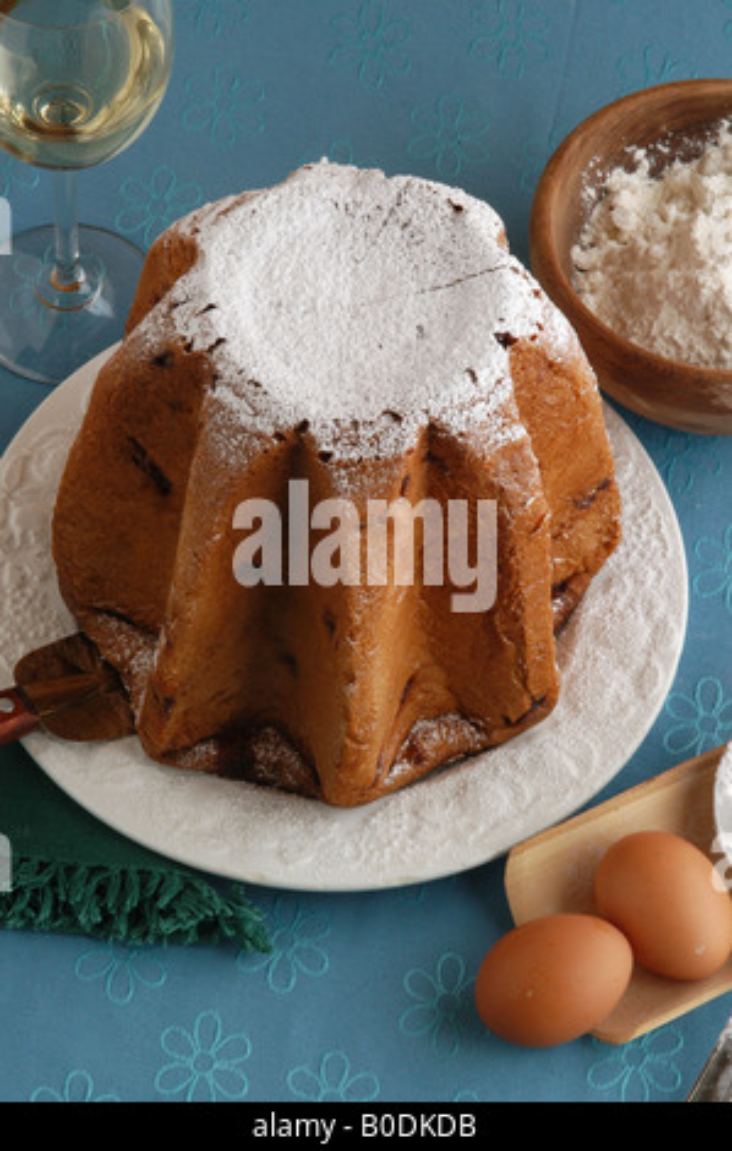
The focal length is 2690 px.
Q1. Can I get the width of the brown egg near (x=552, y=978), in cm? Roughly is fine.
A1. 4 centimeters

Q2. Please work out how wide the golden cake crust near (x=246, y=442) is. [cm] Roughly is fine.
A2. 22 centimeters

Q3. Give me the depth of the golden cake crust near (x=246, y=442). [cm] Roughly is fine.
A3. 92 centimeters

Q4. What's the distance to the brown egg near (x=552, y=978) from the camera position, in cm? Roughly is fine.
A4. 92 centimeters

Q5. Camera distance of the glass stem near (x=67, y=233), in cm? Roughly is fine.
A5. 110 centimeters

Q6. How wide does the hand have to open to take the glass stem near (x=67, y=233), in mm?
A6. 8 millimeters

